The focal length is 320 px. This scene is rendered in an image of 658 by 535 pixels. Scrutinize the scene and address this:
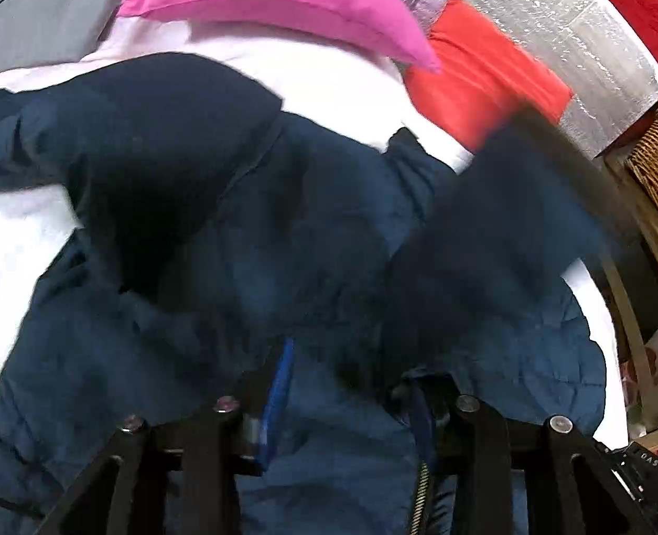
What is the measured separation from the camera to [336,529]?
0.396ft

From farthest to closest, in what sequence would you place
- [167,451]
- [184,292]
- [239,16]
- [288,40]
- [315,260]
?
[288,40] → [239,16] → [315,260] → [184,292] → [167,451]

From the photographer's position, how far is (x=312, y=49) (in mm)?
334

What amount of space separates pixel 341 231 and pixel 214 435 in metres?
0.179

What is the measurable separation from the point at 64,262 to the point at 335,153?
0.734 ft

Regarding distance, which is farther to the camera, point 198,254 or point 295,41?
point 295,41

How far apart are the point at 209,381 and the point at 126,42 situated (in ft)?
1.383

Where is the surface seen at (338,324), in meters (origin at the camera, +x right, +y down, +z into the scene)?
(0.006, 0.034, 0.188)

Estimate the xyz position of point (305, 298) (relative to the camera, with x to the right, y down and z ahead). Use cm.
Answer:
(-1.4, 1.8, 18.8)

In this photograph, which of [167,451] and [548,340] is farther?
[548,340]

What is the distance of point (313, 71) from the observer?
341mm

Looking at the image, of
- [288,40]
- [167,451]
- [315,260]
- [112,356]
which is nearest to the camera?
[167,451]

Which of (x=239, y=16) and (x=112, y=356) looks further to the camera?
(x=239, y=16)

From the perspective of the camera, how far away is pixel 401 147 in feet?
0.972

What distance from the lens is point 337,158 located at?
10.42 inches

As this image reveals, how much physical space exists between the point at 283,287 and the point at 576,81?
92.2cm

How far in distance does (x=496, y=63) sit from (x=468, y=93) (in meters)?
0.134

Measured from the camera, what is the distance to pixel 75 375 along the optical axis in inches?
4.12

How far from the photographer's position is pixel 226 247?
0.179m

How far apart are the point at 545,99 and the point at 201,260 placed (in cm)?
82.0

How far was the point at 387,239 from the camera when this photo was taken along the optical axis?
0.243 metres

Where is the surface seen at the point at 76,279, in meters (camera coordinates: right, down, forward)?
(-0.127, 0.007, 0.125)

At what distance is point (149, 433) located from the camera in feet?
0.210
